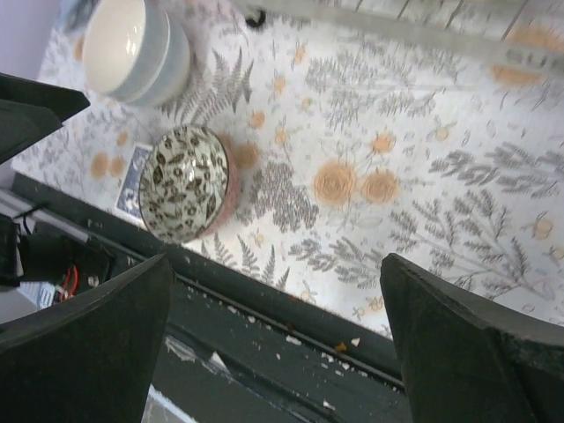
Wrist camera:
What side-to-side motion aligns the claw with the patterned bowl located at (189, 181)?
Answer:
96 millimeters left.
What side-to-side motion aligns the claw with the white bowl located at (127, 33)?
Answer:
154 millimeters left.
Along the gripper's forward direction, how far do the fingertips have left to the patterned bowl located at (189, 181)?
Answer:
216 millimeters.
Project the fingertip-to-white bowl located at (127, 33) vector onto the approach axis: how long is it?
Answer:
312 millimeters.
